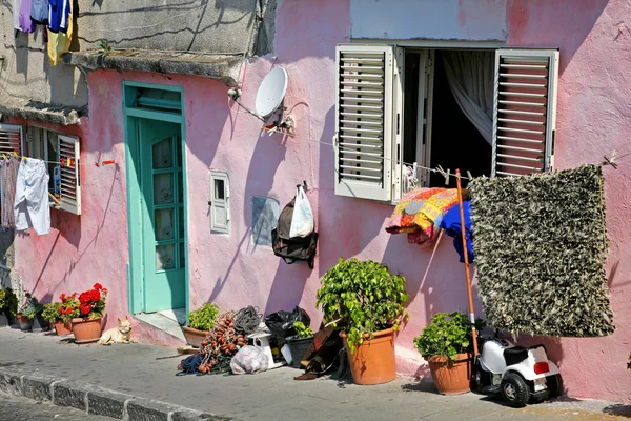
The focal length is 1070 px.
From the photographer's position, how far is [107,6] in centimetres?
1290

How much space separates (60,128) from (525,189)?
800 cm

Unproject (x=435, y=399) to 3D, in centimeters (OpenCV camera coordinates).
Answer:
(96, 150, 852)

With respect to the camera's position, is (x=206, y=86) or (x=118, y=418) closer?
(x=118, y=418)

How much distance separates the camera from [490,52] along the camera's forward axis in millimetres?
8727

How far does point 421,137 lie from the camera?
30.7 ft

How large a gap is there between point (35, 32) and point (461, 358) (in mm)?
8374

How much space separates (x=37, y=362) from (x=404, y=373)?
4895 millimetres

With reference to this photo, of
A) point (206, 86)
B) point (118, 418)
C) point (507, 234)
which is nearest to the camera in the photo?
point (507, 234)

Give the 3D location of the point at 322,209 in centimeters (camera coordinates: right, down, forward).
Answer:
(6, 0, 1014)

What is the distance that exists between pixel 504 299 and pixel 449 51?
235 centimetres

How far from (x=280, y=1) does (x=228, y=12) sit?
813 mm

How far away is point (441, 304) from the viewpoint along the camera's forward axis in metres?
9.06

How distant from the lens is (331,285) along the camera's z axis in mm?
9156

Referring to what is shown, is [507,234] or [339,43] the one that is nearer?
[507,234]

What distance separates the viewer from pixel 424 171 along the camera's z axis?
9.44m

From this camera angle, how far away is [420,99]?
9289mm

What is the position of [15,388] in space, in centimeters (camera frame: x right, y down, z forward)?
(-311, 185, 1110)

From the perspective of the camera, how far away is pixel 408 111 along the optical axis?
9352 millimetres

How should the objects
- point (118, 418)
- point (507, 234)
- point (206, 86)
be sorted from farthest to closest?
1. point (206, 86)
2. point (118, 418)
3. point (507, 234)

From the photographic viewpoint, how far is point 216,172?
449 inches

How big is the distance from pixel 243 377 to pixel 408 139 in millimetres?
2805

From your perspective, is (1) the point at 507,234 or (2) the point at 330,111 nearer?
(1) the point at 507,234
